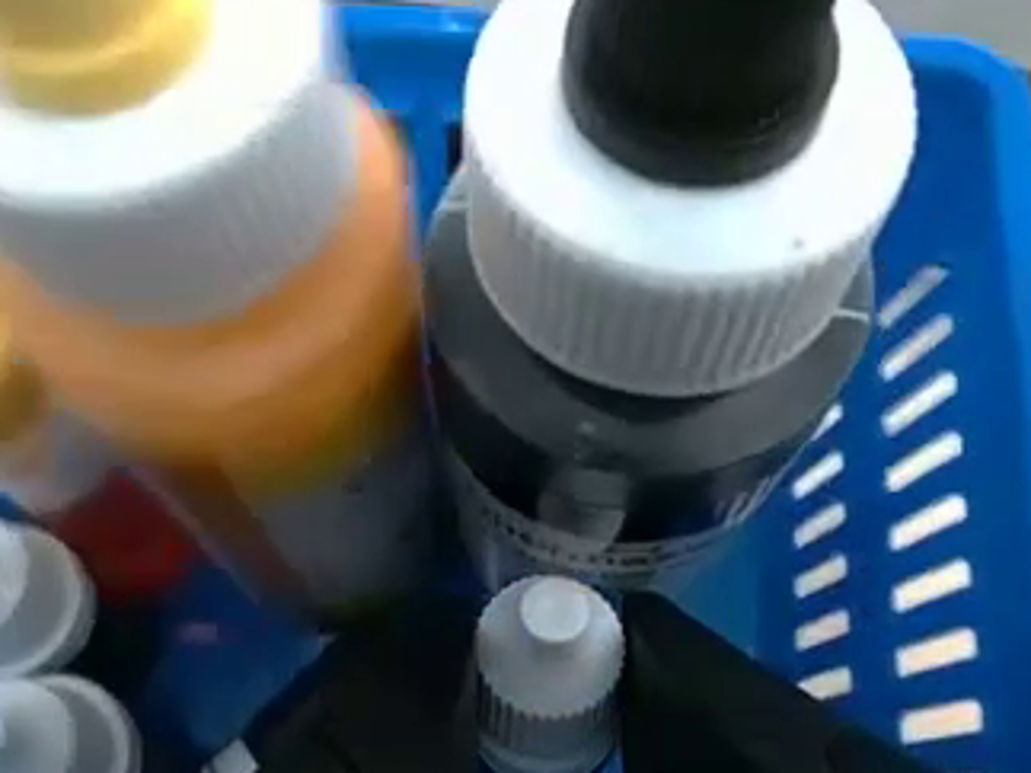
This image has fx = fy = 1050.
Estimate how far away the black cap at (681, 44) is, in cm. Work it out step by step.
Real size ~ 1.6 cm
Opposite edges: (566, 44), (837, 44)
Size in pixels = 837 - 566 = 271 px
Depth = focal length * real size / size in pixels = 1050 * 1.6 / 271 = 6.2 cm
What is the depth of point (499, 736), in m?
0.098
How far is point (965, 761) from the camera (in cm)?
10.5
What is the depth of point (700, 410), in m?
0.079
